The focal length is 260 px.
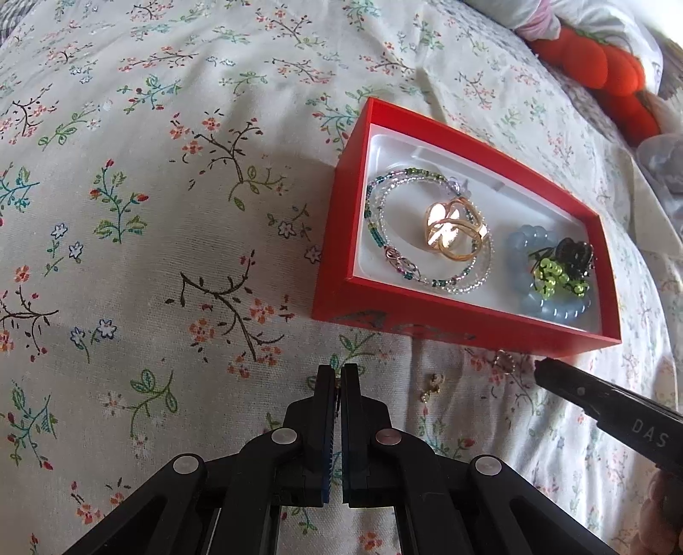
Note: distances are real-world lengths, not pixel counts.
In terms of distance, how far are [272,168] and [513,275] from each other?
13.8 cm

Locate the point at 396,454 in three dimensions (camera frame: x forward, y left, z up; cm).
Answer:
(7.2, -1.4, -4.3)

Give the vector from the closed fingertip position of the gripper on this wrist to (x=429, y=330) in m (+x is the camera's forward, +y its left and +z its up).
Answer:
(0.011, -0.041, 0.015)

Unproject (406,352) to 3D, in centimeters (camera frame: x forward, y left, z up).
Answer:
(15.6, -3.3, -3.3)

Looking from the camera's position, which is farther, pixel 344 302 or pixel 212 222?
pixel 212 222

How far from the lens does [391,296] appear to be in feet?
0.34

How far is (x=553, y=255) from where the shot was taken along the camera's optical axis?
0.15 meters

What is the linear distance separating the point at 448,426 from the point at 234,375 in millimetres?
112

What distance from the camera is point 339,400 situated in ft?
0.35

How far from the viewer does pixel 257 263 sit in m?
0.14

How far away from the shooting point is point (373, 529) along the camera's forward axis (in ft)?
0.39

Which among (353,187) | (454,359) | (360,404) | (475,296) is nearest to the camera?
(360,404)

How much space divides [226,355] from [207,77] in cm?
18.3

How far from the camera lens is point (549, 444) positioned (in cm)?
15.8

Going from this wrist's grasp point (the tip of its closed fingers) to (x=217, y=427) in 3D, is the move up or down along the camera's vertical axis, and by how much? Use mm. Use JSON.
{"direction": "down", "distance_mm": 23}

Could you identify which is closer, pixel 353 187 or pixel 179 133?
pixel 353 187

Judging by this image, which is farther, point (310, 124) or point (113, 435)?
point (310, 124)

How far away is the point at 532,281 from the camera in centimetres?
13.8

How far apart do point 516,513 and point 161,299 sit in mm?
144

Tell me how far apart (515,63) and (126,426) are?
1.691 ft

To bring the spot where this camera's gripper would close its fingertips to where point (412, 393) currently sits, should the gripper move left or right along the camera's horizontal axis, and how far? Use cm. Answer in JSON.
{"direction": "right", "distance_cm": 3.6}

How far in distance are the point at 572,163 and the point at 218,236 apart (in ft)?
1.50

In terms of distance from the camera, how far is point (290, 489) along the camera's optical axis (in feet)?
0.21

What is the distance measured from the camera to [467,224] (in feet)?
0.45

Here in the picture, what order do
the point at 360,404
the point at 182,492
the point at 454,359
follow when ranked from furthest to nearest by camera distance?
the point at 454,359
the point at 360,404
the point at 182,492

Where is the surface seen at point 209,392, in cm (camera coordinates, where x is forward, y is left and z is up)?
(11.7, 5.5, -4.4)

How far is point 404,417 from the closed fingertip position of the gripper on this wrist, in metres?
0.05
